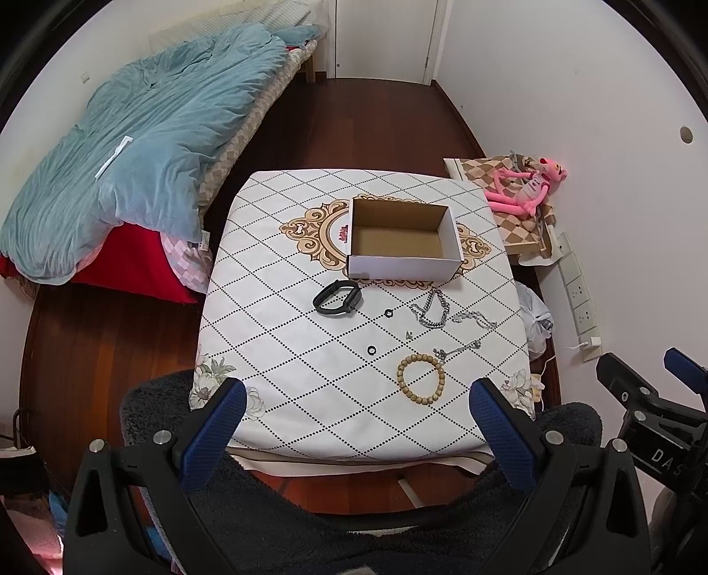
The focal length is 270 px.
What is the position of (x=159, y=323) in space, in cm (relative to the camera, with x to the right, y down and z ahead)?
(-76.5, 9.1, 85.3)

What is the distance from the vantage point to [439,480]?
26.83 inches

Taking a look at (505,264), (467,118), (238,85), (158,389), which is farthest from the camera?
(467,118)

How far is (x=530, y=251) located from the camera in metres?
0.78

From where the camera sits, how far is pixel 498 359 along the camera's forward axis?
401 millimetres

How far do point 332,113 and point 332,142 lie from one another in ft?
1.27

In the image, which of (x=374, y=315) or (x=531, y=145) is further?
(x=531, y=145)

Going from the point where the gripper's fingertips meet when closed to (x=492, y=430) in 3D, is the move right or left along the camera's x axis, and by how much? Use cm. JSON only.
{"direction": "right", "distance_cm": 5.4}

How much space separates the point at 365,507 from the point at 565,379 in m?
0.77

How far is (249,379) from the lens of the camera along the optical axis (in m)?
0.37

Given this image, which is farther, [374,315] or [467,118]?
[467,118]

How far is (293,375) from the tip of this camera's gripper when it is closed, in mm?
275

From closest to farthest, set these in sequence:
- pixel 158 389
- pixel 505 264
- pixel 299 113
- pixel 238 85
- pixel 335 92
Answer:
pixel 158 389
pixel 505 264
pixel 238 85
pixel 299 113
pixel 335 92

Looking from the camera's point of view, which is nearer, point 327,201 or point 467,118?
point 327,201

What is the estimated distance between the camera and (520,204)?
821 millimetres

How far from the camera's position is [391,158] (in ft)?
4.16

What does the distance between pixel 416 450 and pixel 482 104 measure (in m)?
1.68

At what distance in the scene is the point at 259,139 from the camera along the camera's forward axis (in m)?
1.32

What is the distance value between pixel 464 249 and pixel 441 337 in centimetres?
19.1

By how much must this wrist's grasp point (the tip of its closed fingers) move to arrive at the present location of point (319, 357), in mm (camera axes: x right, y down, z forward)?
(-54, 49, 264)

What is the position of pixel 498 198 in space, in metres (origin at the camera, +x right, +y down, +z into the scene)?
(0.522, -0.373, 0.849)

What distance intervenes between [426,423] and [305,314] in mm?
249

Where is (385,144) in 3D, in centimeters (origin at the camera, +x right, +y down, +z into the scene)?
(16.6, -86.7, 132.5)

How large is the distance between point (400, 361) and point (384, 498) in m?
0.56

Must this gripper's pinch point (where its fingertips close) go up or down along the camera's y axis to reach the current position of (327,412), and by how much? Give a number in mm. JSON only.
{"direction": "down", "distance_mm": 123}

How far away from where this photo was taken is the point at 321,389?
374 mm

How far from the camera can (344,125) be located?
1.40 metres
